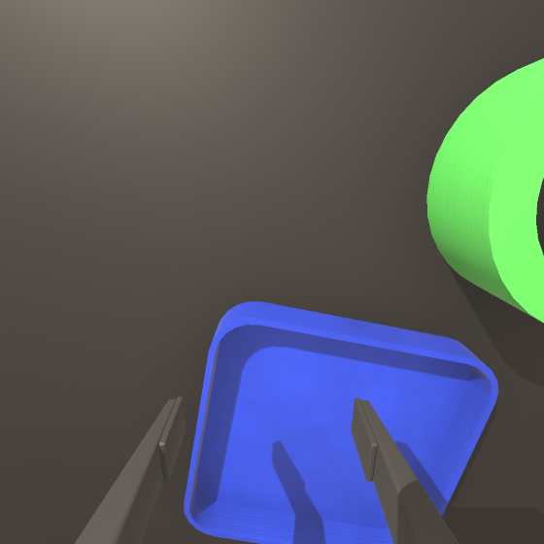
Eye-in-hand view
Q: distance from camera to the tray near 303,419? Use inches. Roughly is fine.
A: 8 inches
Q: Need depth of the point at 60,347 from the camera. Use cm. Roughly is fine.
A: 18 centimetres
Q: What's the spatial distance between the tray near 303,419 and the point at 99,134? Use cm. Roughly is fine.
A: 18 centimetres
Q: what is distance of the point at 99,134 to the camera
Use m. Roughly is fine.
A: 0.15 metres
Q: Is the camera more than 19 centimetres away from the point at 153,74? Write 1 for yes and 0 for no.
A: 0
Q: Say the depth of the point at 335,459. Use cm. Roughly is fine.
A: 20 centimetres
